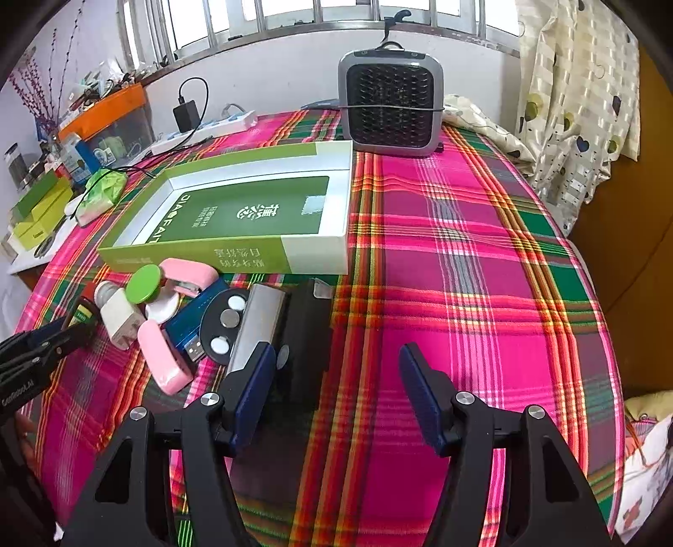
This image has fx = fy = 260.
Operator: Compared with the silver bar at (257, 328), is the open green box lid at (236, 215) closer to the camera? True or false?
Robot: False.
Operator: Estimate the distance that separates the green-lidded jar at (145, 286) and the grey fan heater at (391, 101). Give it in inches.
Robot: 11.1 inches.
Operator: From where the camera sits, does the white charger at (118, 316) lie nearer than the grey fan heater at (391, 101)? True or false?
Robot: True.
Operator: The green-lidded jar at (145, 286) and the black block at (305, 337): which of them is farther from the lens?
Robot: The green-lidded jar.
